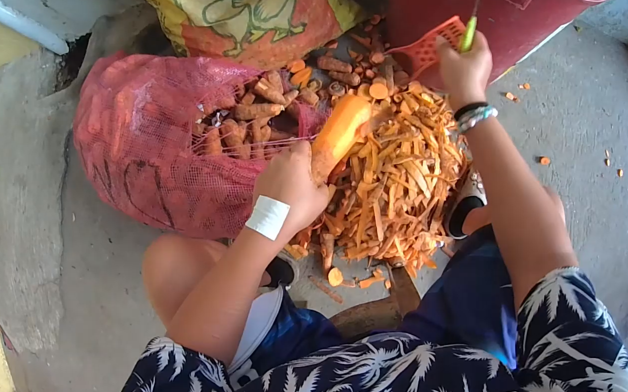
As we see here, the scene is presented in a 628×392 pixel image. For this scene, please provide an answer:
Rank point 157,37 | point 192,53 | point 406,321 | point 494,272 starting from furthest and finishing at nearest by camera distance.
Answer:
point 157,37, point 192,53, point 406,321, point 494,272

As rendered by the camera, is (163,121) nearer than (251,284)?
No

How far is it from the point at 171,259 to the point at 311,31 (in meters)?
0.610

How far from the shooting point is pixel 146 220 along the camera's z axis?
678 millimetres

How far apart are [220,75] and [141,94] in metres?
0.199

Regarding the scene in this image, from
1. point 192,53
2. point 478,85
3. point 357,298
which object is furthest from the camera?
point 357,298

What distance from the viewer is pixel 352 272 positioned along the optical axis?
79.4 centimetres

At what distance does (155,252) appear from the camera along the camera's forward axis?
344 mm

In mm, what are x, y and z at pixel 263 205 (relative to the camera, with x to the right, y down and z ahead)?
(-51, 10, 309)

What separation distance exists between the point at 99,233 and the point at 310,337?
37.05 inches

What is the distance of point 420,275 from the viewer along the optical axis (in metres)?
0.762

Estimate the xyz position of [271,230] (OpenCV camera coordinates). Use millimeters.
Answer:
(-42, 33, 297)

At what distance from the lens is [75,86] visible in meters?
0.919

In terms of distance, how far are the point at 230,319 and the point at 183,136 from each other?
0.457 meters

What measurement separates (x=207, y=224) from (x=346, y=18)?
64.2cm

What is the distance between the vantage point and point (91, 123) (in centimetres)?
57.9

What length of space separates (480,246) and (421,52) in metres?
0.268

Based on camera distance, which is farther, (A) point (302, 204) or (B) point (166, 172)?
(B) point (166, 172)

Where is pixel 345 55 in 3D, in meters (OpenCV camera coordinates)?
(0.090, -0.398, 0.806)

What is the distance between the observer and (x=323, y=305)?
0.798 m

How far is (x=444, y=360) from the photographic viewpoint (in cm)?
21.2

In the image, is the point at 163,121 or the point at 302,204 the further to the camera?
the point at 163,121

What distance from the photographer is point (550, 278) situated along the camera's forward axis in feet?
0.719
